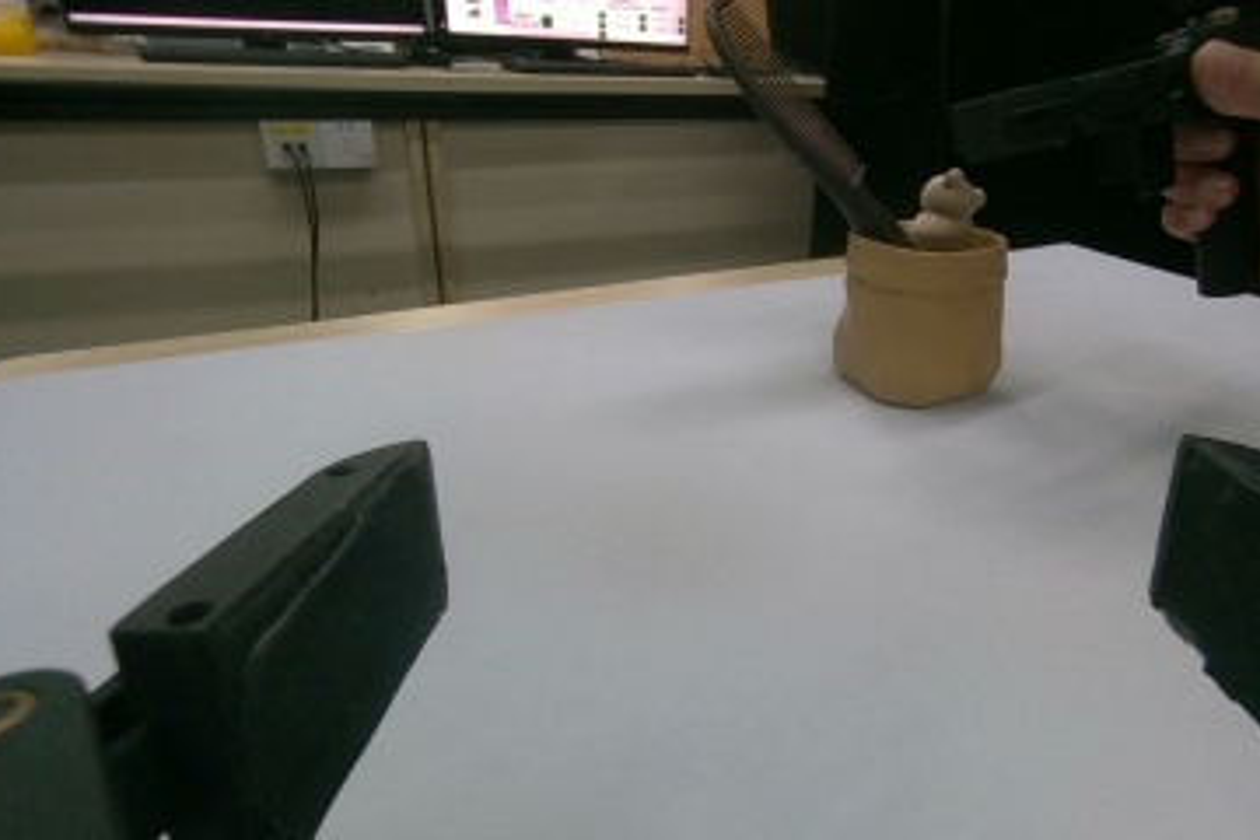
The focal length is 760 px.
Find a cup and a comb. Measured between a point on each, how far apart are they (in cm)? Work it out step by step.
Cup: at (918, 330), depth: about 35.5 cm
Comb: at (775, 96), depth: about 33.5 cm
Gap across the image: about 12.2 cm
Depth gap = 35.5 - 33.5 = 2.0 cm
Straight-line distance = sqrt(gap across the image^2 + depth gap^2) = sqrt(12.2^2 + 2.0^2) = 12.4 cm
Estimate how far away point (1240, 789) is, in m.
0.188
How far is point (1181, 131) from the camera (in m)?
0.305
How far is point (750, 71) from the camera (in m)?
0.331
